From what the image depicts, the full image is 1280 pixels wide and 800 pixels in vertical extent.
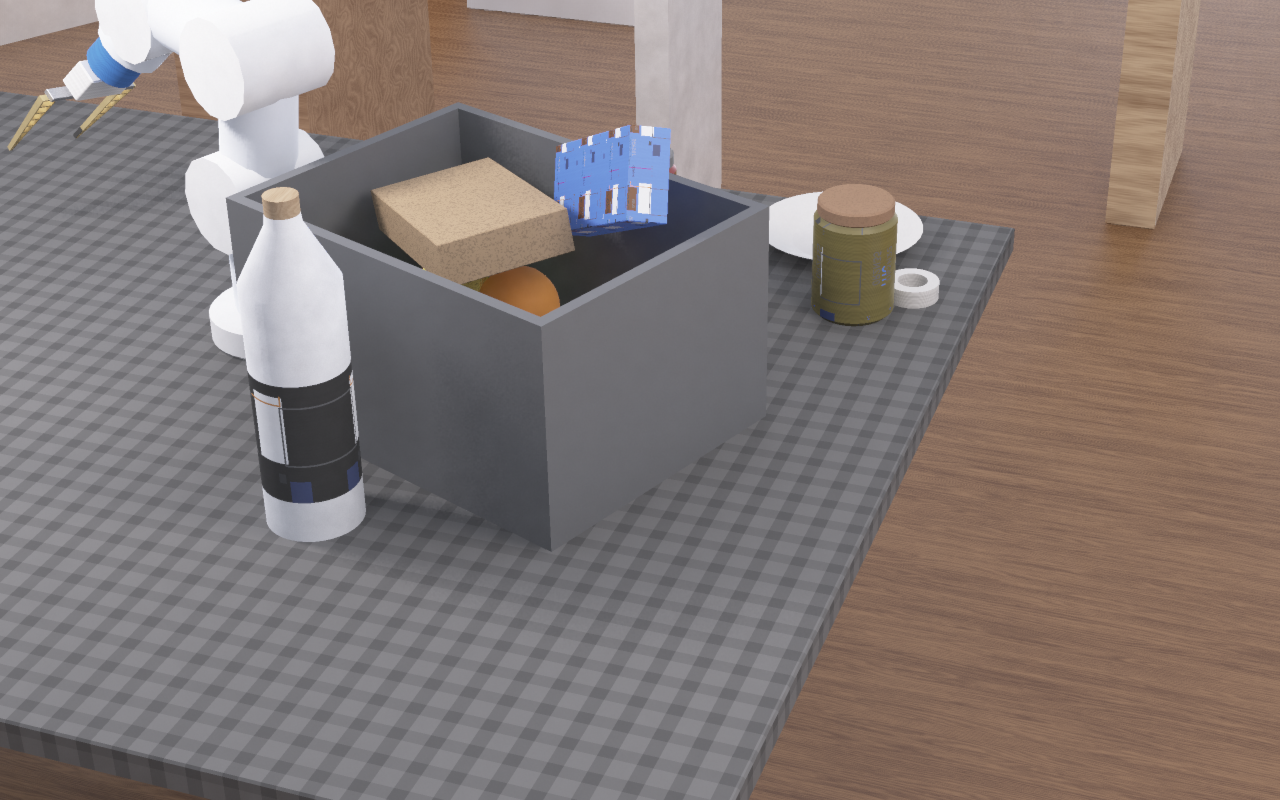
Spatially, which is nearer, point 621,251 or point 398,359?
point 398,359

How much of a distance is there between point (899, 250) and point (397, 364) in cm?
65.7

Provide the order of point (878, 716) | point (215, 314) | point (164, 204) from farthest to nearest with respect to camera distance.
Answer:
1. point (878, 716)
2. point (164, 204)
3. point (215, 314)

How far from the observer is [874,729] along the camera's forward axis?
100.63 inches

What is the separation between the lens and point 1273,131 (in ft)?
13.675

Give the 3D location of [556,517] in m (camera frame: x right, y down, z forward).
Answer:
(-0.072, 0.101, 1.771)

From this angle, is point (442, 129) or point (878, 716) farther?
point (878, 716)

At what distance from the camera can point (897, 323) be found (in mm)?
2135

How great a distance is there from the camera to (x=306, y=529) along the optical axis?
5.889 feet

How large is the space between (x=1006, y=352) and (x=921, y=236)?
1.116 metres

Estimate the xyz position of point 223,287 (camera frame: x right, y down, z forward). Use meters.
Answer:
(-0.450, -0.122, 2.232)

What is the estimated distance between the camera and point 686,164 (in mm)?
3310

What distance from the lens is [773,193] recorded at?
12.949ft

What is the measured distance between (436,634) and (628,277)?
339 mm

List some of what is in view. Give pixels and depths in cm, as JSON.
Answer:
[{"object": "box", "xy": [472, 221], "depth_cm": 185.6}, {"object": "jar", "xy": [854, 254], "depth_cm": 208.3}]

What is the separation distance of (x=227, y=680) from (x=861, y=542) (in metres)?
0.550

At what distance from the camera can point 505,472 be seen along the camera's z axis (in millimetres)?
1781

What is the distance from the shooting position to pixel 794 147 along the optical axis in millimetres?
4138
